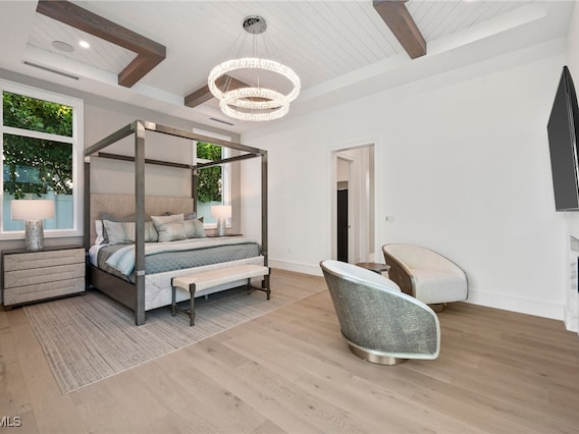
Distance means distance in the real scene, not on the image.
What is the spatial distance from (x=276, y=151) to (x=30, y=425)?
5244 mm

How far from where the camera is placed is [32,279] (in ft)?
10.6

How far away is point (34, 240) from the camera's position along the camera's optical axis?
338 centimetres

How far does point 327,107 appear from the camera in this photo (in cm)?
504

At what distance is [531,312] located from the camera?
128 inches

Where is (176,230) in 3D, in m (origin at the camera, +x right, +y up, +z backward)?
(-1.84, -0.23, -4.36)

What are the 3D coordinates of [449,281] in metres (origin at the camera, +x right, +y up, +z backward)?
(1.81, -0.74, -3.21)

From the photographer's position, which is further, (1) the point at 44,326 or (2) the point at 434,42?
(2) the point at 434,42

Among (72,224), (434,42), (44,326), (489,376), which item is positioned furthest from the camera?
(72,224)

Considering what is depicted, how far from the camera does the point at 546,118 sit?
10.4 ft

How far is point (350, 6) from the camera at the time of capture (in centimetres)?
278

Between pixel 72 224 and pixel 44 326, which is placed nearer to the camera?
pixel 44 326

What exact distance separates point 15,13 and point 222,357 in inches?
145

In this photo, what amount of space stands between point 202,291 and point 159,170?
2.90 m

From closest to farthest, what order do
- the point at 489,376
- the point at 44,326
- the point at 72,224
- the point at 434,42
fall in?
the point at 489,376 → the point at 44,326 → the point at 434,42 → the point at 72,224

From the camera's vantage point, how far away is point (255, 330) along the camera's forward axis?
107 inches

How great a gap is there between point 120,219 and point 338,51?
4115 mm

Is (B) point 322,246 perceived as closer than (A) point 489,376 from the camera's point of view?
No

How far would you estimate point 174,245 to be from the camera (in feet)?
11.7

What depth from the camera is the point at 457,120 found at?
3.72m

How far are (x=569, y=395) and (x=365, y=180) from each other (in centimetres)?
483

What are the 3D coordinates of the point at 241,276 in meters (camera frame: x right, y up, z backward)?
(-0.60, -0.73, -3.33)

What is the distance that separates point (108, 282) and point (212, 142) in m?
2.22
